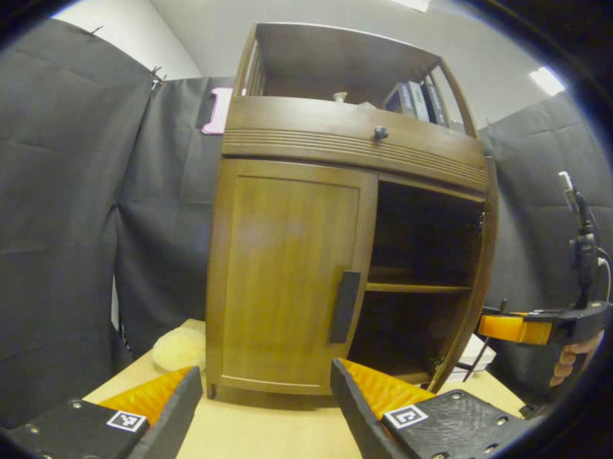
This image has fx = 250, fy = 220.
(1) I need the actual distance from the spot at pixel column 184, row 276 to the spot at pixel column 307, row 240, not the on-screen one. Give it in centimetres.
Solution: Around 72.4 cm.
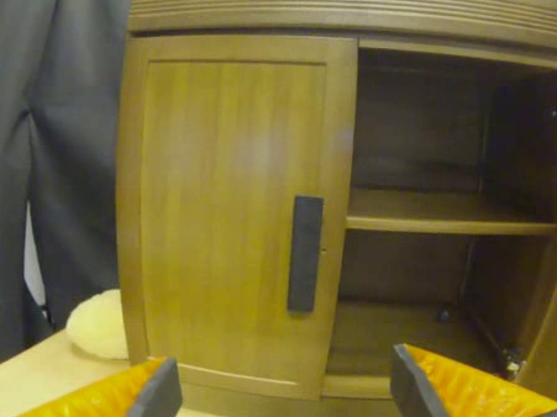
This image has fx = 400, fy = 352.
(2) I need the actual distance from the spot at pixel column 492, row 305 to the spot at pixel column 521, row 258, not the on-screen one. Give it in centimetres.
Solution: Around 14.9 cm.
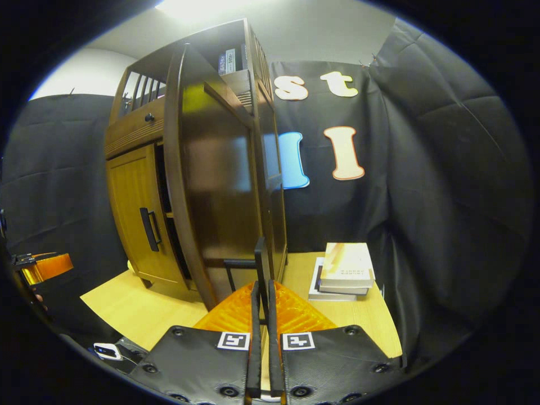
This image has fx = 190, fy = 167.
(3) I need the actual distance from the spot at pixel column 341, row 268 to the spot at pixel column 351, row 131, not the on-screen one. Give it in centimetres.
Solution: Around 74.6 cm.
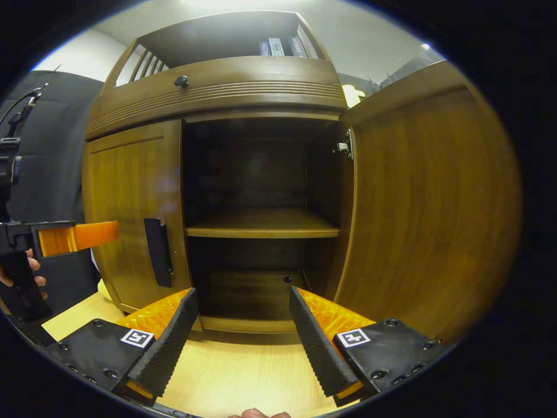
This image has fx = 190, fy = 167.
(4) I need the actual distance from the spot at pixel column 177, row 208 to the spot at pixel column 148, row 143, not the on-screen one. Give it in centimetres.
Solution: Around 14.9 cm.
